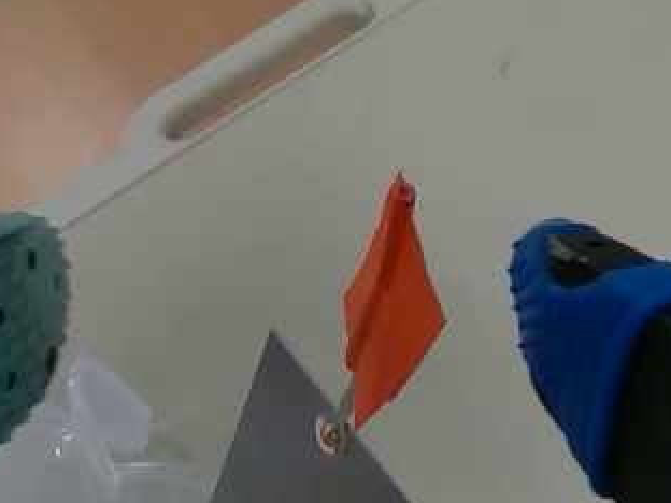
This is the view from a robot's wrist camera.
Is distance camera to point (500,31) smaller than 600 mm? Yes.
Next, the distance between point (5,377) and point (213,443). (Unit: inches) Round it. 6 in.
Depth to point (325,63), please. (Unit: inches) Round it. 13 in.
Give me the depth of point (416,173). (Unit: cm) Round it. 31 cm.
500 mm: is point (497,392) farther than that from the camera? No.
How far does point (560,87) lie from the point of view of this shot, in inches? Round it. 13 in.
